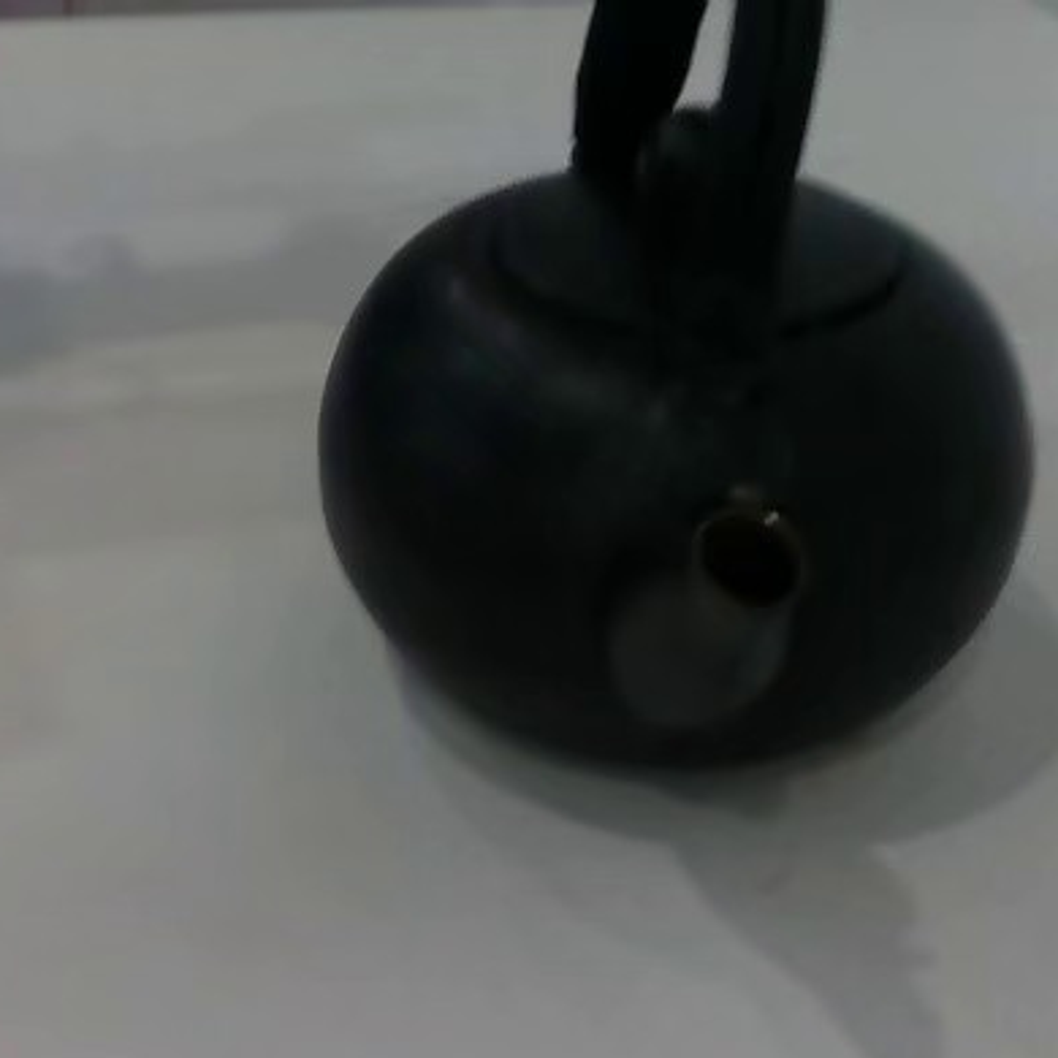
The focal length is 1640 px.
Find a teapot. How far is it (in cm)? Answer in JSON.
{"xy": [676, 489], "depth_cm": 24.5}
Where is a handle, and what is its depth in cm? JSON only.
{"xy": [766, 123], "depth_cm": 23.4}
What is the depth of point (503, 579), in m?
0.259
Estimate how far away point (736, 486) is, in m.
0.245
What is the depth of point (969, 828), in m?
0.287
